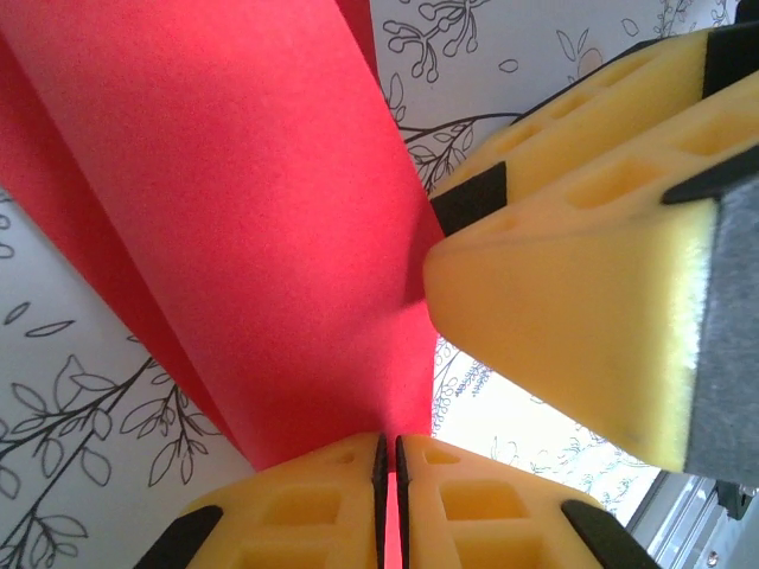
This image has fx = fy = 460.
Question: Estimate the distance from the fingertips to the paper plane. Roughly is fine.
Answer: 6 centimeters, roughly.

